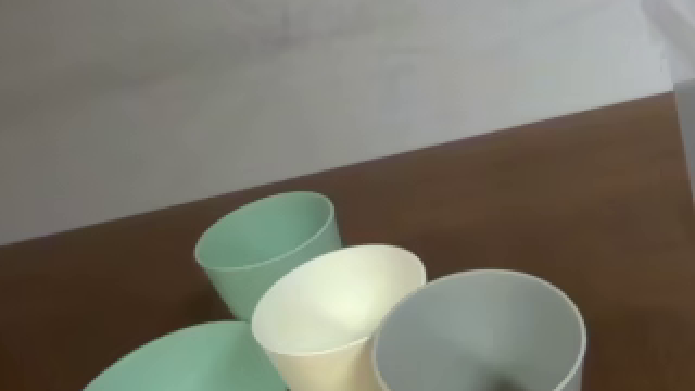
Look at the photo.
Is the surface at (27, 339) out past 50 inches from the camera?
No.

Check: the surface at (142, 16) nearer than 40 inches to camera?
Yes.

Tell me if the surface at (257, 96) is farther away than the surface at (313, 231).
Yes.

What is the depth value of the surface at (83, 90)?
Approximately 25.7 inches.

